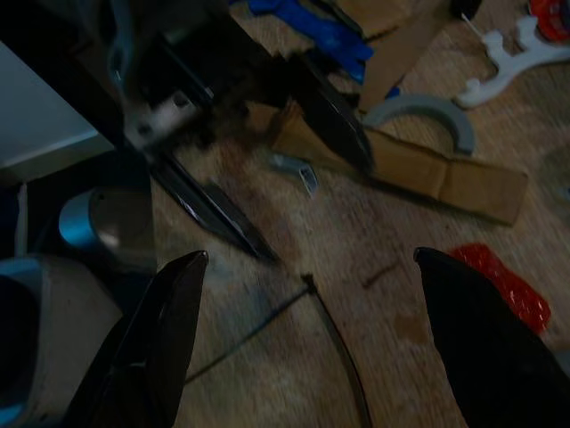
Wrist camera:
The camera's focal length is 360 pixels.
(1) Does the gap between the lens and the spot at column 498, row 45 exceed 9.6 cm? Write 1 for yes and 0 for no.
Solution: 1
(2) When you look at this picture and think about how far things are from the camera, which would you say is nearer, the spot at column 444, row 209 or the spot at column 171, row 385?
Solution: spot at column 171, row 385
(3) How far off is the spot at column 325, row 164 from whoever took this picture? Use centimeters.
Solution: 22.3
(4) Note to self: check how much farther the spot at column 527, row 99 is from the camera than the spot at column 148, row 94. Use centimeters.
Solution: 5.7
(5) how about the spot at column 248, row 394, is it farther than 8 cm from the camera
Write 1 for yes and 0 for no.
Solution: 1
